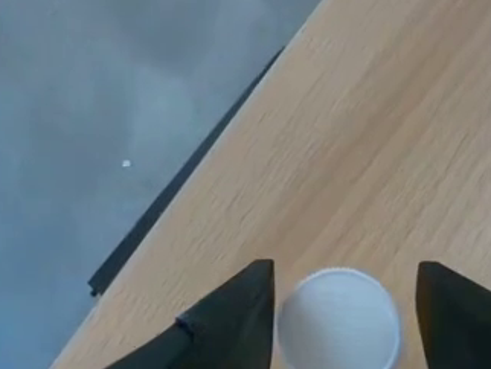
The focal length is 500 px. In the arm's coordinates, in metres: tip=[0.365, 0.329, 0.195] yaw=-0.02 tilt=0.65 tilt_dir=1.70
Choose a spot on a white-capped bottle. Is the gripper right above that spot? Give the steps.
White-capped bottle: at (339, 331)
Going straight down, the gripper lands at: (355, 285)
Error right in the image ~ -0.003 m
Error up in the image ~ -0.010 m
Image right, in the arm's axes = (cos(yaw), sin(yaw)) = (cos(-0.02), sin(-0.02)) = (1.000, -0.020)
Image up, in the arm's axes = (-sin(yaw), cos(yaw)) = (0.020, 1.000)
Move = error right * image right + error up * image up = -0.003 * (1.000, -0.020) + (-0.010) * (0.020, 1.000) = (-0.003, -0.010) m
Target = tip + move = (0.365, 0.329) + (-0.003, -0.010) = (0.362, 0.319) m
Distance to move = sqrt((-0.003)**2 + (-0.010)**2) = 0.010 m
Lined up (within 0.02 m)? 0.010 < 0.02, so yes
